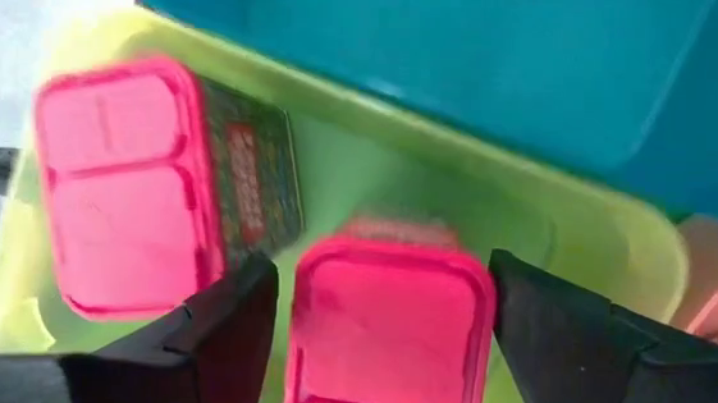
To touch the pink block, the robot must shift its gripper 0 centimeters right, 0 centimeters down and 2 centimeters back.
